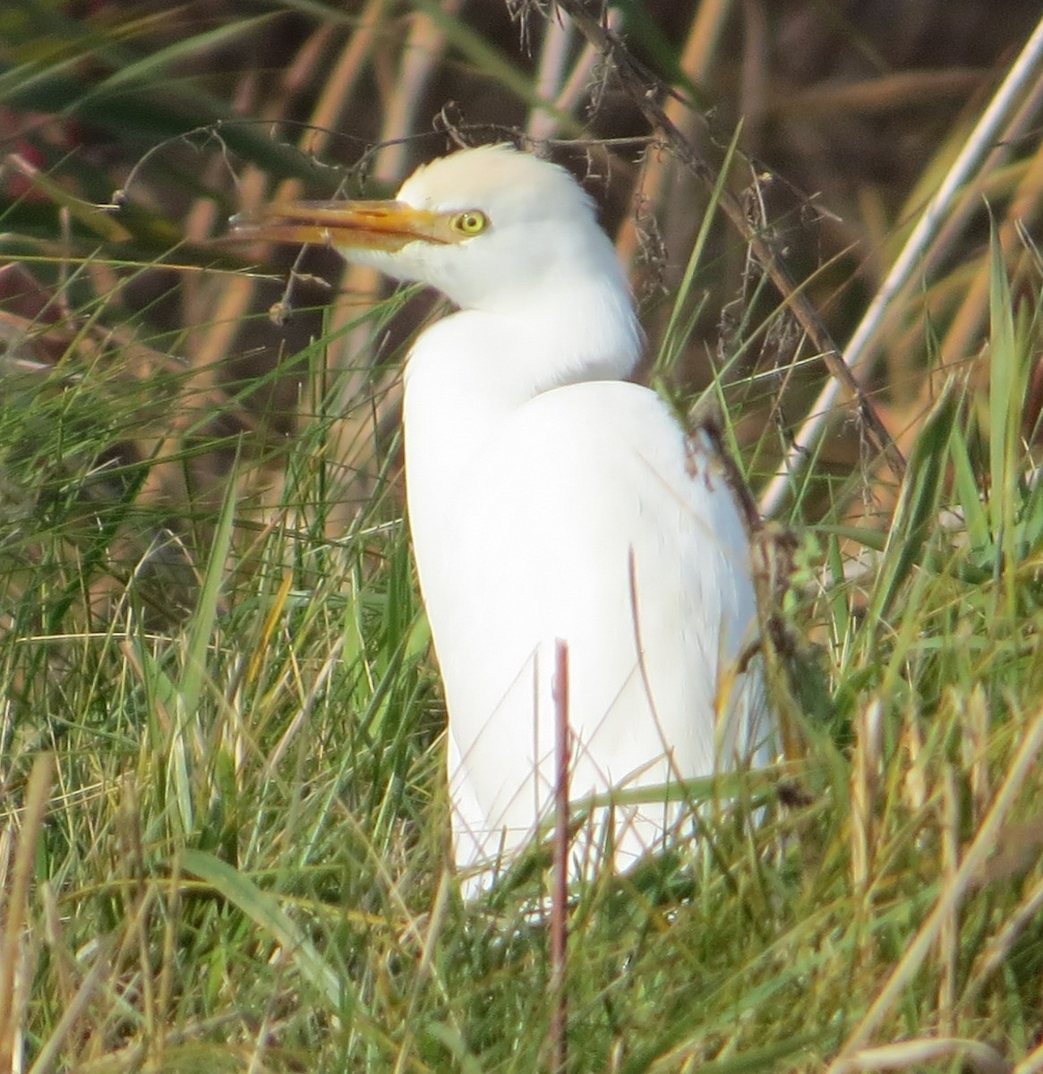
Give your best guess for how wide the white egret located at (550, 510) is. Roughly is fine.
~91 millimeters

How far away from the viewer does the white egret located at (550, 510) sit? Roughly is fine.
~854 millimeters

